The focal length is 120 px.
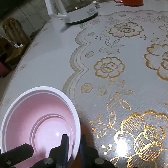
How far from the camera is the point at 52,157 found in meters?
0.07

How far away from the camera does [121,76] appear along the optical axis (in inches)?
7.31

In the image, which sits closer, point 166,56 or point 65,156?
point 65,156

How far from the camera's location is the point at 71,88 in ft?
0.67

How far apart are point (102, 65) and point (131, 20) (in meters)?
0.20

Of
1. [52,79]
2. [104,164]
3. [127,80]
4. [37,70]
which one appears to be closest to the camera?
[104,164]

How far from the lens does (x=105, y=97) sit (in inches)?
6.79

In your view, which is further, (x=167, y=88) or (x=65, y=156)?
(x=167, y=88)

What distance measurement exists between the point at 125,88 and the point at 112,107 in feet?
0.12

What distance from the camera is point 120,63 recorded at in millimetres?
205

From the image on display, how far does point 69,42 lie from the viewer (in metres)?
0.31

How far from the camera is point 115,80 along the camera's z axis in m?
0.19

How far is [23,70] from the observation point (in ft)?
1.03

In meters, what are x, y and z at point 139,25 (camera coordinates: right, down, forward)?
(0.149, -0.165, 0.268)

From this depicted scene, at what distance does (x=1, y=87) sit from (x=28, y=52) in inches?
92.74

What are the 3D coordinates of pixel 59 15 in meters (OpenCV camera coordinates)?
(-0.073, -0.227, 0.339)

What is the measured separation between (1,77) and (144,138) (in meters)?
3.07

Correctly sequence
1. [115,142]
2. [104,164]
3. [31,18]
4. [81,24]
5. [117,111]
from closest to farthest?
[104,164]
[115,142]
[117,111]
[81,24]
[31,18]

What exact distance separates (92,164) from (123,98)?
0.370 ft

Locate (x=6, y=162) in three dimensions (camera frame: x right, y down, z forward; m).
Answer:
(-0.081, 0.078, 0.084)

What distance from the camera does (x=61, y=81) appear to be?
226 millimetres

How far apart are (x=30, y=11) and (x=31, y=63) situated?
69.85 inches

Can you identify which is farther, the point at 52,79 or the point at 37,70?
the point at 37,70
